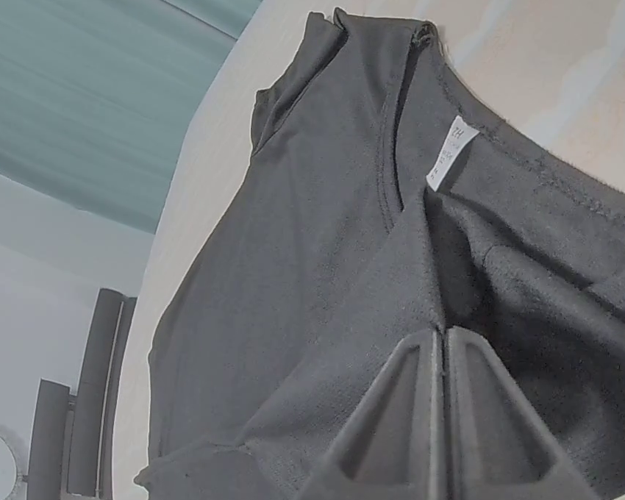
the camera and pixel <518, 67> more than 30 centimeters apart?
No.
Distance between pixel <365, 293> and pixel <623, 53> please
It comes to 13.2 centimeters.
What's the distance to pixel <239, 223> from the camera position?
Pixel <239, 223> sits about 38.4 centimeters away.
